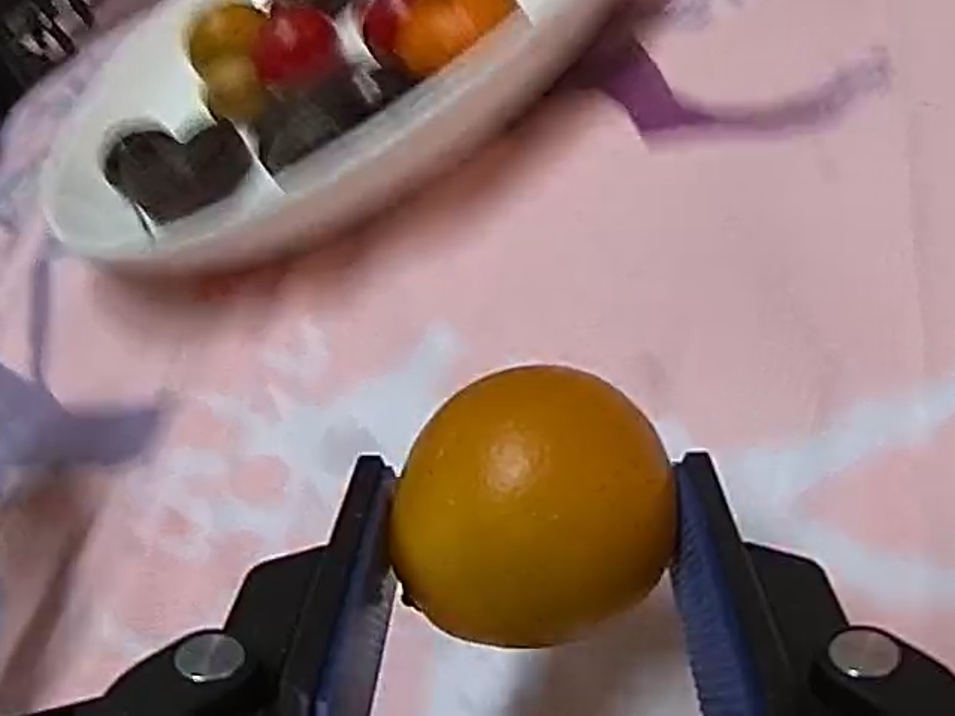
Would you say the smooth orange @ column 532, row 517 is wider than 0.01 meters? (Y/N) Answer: Y
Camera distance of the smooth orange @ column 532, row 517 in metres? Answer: 0.105 meters
